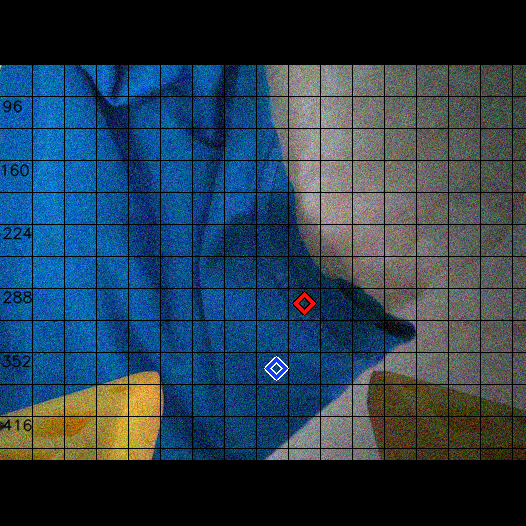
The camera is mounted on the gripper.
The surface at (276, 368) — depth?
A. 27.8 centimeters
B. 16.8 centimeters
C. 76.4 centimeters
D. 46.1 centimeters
B
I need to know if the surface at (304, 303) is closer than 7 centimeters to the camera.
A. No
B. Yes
A
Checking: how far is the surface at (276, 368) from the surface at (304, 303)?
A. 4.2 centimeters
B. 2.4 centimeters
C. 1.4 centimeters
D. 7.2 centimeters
A
